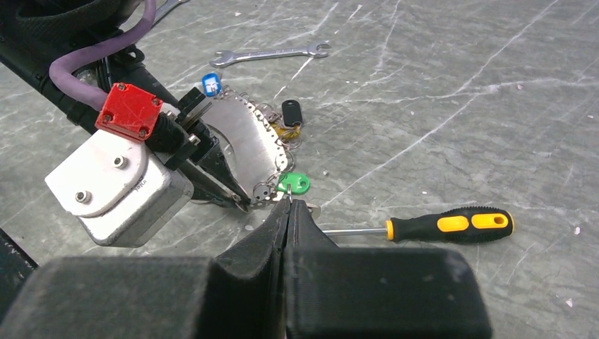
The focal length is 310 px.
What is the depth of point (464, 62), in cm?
40.3
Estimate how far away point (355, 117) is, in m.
0.361
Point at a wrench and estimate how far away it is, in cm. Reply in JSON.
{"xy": [229, 56], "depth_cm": 44.7}
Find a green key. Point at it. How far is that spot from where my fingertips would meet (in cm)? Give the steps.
Where the fingertips would meet: at (293, 206), depth ≈ 14.9 cm
Green key: at (296, 179), depth ≈ 31.5 cm
Forward = object depth - fingertip depth = 31.5 - 14.9 = 16.6 cm
Right of the fingertips ≈ -0.3 cm
Down from the fingertips ≈ -0.7 cm
Distance = sqrt(forward^2 + right^2 + down^2) = sqrt(16.6^2 + (-0.3)^2 + (-0.7)^2) = 16.6 cm
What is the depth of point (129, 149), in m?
0.128
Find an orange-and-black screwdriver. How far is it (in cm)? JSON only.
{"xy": [468, 225], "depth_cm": 24.6}
